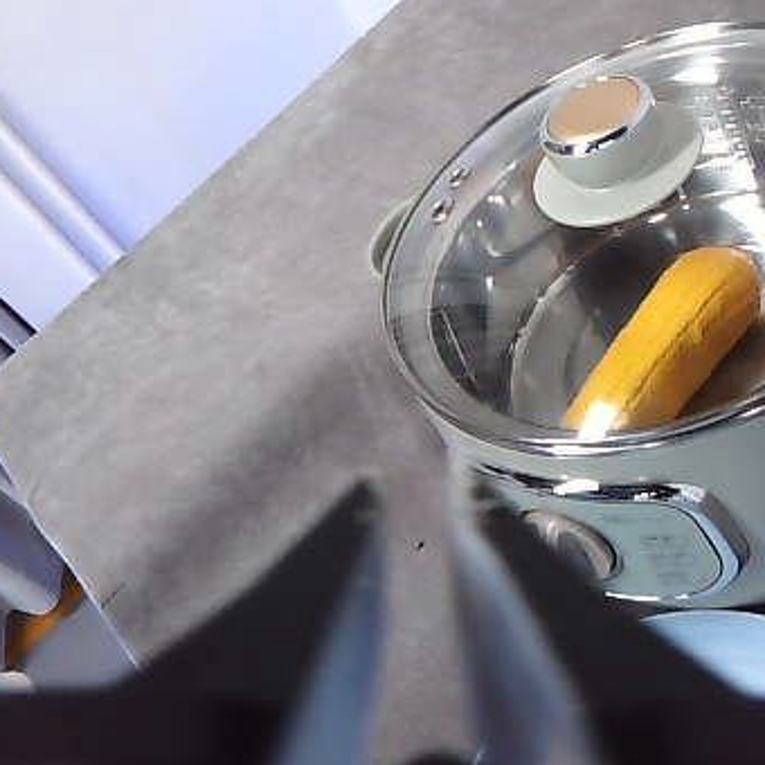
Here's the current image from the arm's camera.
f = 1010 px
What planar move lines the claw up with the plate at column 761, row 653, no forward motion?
Right by 0.14 meters / down by 0.21 meters.
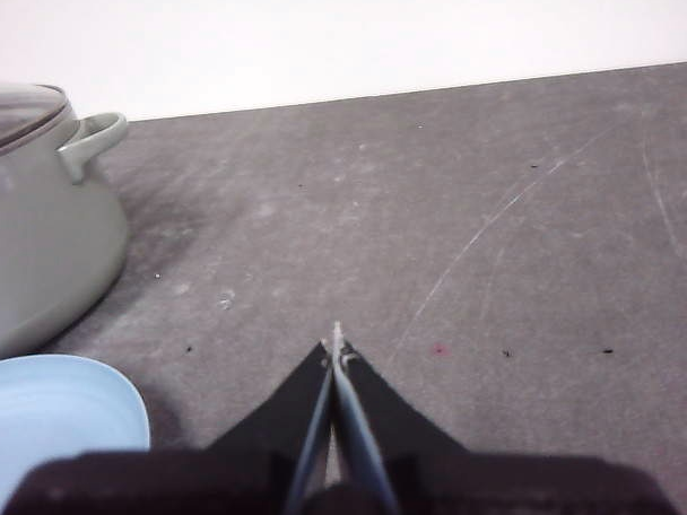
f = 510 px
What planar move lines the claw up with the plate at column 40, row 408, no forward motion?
Left by 0.17 meters / down by 0.12 meters.
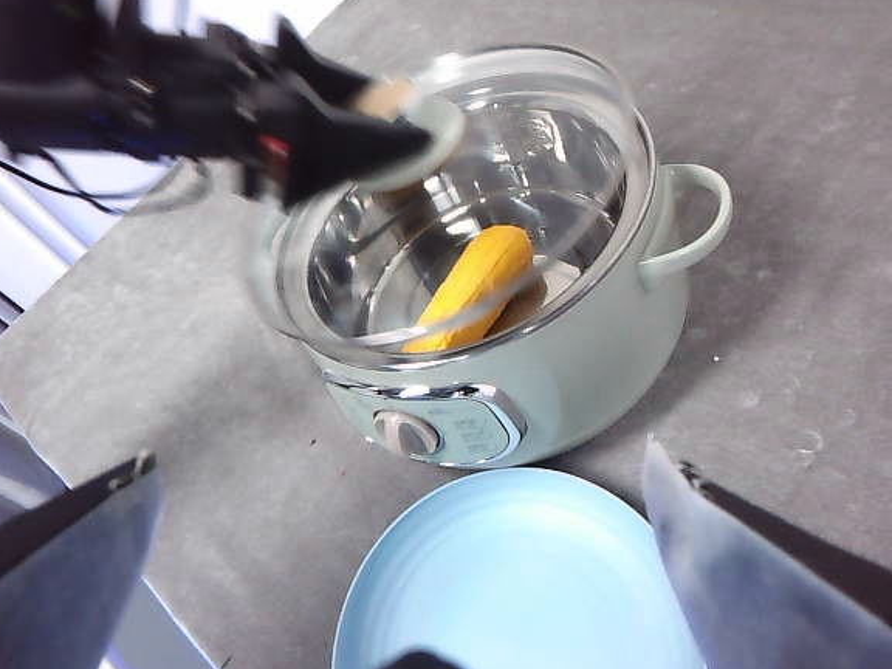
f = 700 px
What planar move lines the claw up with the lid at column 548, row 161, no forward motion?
Right by 0.10 meters / up by 0.01 meters.
